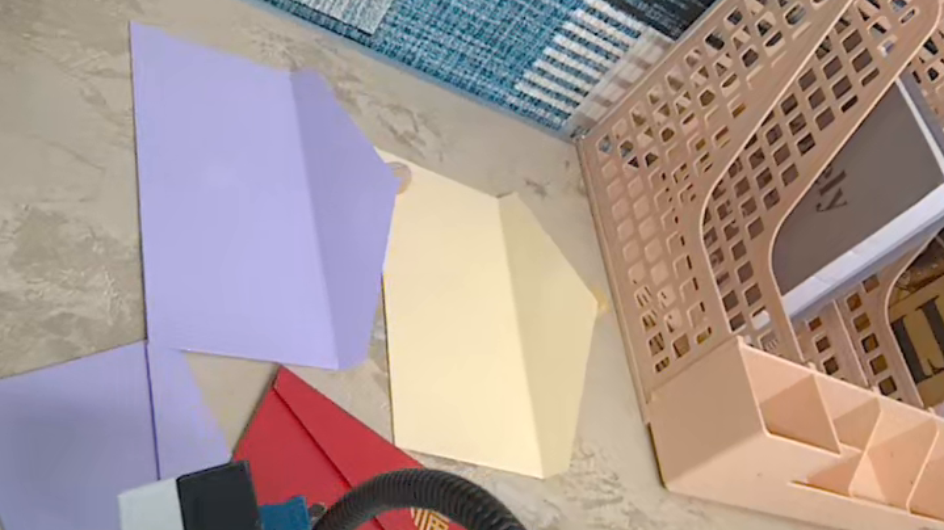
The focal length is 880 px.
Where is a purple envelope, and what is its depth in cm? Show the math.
Pixel: (269, 189)
Opposite edges: (138, 184), (392, 216)
Size in the image = sqrt((392 - 138)**2 + (216 - 184)**2) = 256 px
Real size ~ 14.6 cm
Depth = focal length * real size / size in the image = 880 * 14.6 / 256 = 50.2 cm
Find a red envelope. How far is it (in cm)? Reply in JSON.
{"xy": [313, 451], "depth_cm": 45.9}
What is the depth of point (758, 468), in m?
0.593
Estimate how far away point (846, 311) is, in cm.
78.9
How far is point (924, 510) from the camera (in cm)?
73.2
